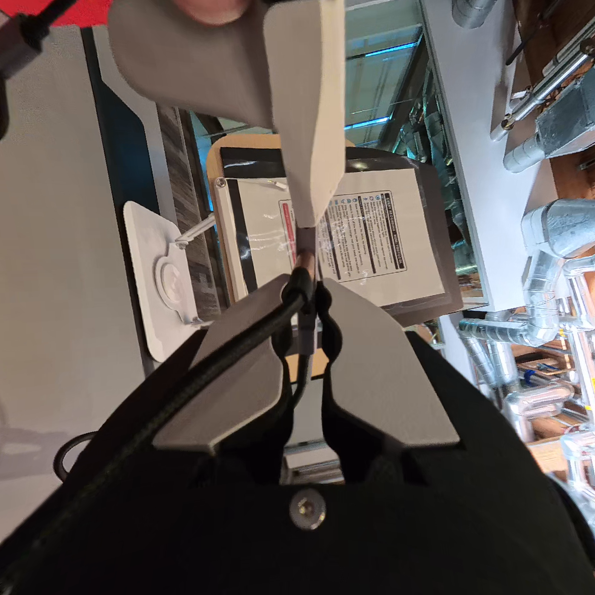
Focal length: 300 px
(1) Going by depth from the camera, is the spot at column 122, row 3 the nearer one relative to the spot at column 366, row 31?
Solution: yep
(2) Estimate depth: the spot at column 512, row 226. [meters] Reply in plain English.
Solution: Approximately 2.57 m.
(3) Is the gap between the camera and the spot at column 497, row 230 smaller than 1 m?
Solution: nope
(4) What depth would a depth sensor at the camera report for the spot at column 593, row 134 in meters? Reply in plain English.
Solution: Somewhere near 1.86 m.
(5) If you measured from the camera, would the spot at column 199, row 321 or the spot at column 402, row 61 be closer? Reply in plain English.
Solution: The spot at column 199, row 321, it seems.
